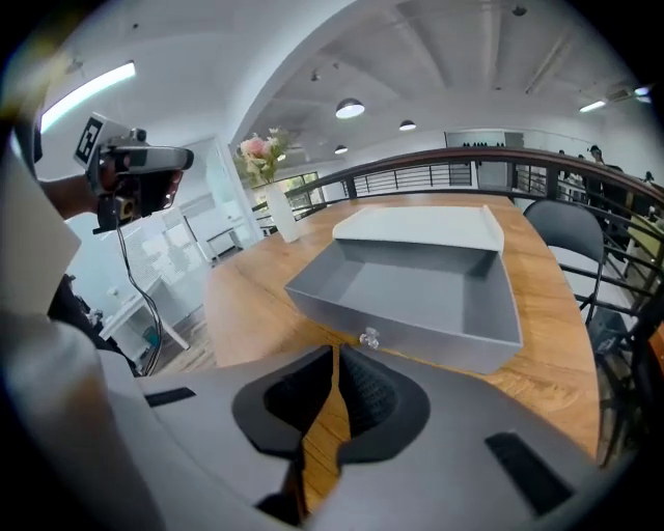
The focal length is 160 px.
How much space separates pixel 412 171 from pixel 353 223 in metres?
7.167

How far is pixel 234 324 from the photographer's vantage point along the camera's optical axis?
0.261 metres

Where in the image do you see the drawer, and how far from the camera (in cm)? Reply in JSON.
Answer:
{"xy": [416, 296], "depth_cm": 20.6}

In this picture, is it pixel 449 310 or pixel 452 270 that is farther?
pixel 452 270

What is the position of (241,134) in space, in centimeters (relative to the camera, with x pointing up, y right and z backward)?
(209.6, -146.0, -180.7)

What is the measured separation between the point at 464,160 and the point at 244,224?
10.386 feet

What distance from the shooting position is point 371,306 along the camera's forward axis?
0.212 meters

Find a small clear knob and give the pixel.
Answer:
[368,338]

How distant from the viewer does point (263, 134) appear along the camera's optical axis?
3755mm

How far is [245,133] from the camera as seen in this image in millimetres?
1828

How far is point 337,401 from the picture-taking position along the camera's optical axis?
0.423ft

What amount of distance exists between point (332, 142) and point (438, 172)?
430.4 cm

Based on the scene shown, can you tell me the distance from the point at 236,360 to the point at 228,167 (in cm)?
308.2

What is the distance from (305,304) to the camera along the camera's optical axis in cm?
20.4

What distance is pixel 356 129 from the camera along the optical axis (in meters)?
4.799

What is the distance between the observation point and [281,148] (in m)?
0.399

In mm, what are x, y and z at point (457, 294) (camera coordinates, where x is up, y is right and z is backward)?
(-36, 169, -183)

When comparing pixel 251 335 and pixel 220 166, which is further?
pixel 220 166

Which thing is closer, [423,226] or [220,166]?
[423,226]
